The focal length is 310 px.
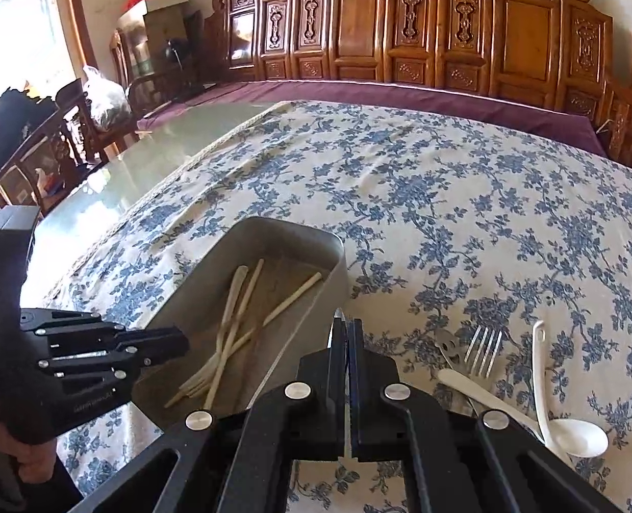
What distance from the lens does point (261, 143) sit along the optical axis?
56.6 cm

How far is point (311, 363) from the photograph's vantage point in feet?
0.320

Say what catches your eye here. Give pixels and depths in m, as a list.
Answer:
- fork [481,367]: 0.215 m

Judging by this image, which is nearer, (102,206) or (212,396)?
(212,396)

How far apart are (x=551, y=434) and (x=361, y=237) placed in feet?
0.889

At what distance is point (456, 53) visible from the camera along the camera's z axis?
92.9cm

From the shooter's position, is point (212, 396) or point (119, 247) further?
point (119, 247)

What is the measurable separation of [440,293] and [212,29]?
6.637 ft

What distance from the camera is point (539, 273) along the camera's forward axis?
0.264 meters

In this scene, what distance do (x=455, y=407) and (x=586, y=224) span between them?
0.309 m

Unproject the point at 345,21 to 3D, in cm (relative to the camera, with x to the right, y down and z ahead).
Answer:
(10.1, -103.8, 110.0)

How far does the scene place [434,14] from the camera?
888 mm

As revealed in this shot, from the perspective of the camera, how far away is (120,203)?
51.6 centimetres

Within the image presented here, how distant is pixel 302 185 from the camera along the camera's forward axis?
430mm

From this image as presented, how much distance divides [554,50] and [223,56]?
171.3 cm

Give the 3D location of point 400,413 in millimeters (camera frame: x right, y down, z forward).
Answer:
(21, 40, 71)

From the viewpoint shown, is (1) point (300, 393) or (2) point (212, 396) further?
(2) point (212, 396)

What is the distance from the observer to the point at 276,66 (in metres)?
1.401
